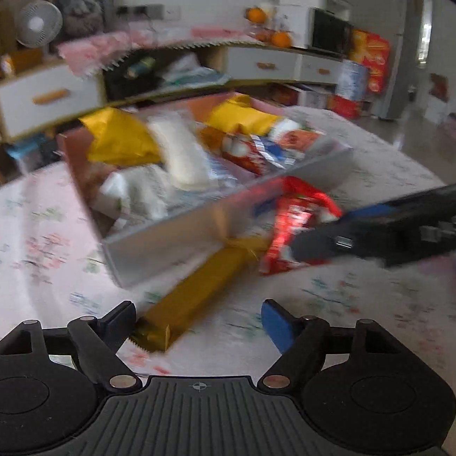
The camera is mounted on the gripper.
> Estimate the long gold packet seen at <200, 294>'s real width, not how big it looks in the image.
That'd be about 2.2 cm.
> depth from camera for the crumpled red packet seen at <290, 224>
16.9 cm or so.
> What's the distance to the long gold packet seen at <200, 294> from the camera position?
I'd say 14.5 cm.
